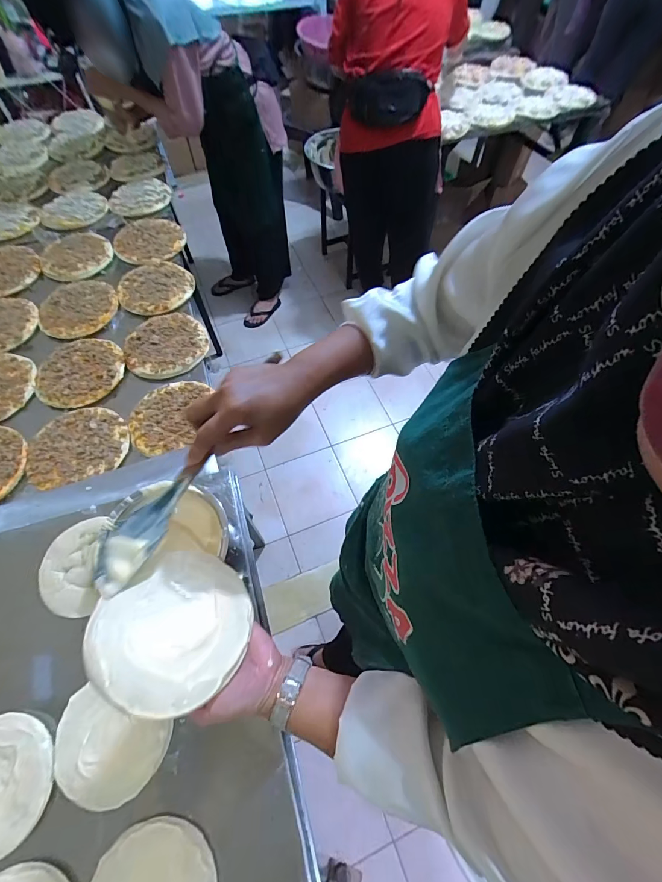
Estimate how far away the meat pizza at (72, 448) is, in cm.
78.8
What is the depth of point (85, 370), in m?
0.876
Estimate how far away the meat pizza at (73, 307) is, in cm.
99.4
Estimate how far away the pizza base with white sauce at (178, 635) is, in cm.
35.9
